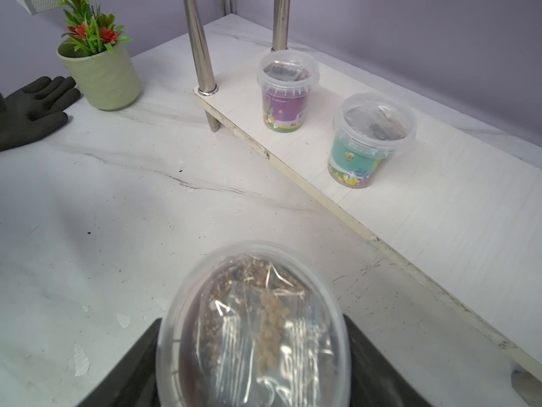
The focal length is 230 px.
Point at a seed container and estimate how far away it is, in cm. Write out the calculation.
Pixel: (253, 324)
Opposite edges: (162, 323), (345, 323)
Apparent size = 345 - 162 = 183 px
True size ≈ 6.5 cm
Distance from the camera = focal length × true size / apparent size = 230 × 6.5 / 183 = 8.2 cm
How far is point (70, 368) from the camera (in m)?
0.218
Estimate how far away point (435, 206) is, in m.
0.229
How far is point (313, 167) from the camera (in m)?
0.260
